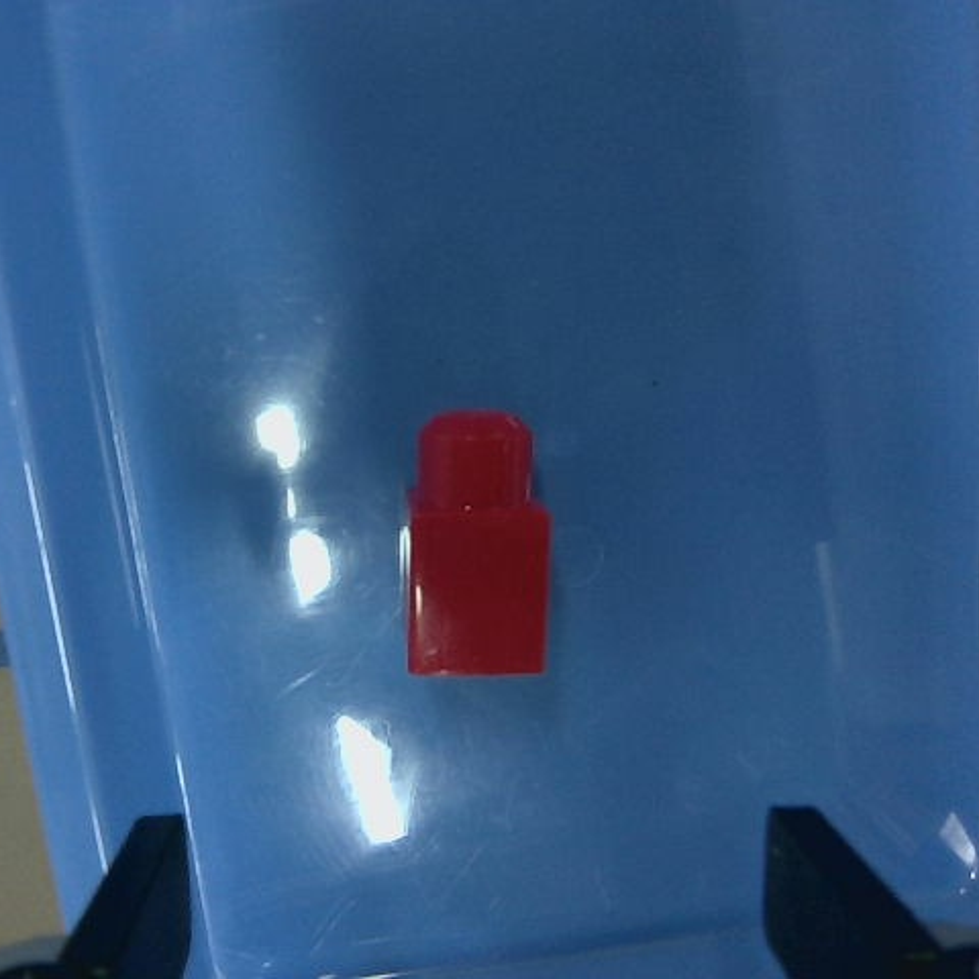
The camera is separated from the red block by 8.2 inches.
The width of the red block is 1.2 inches.
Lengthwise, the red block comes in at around 2.3 inches.
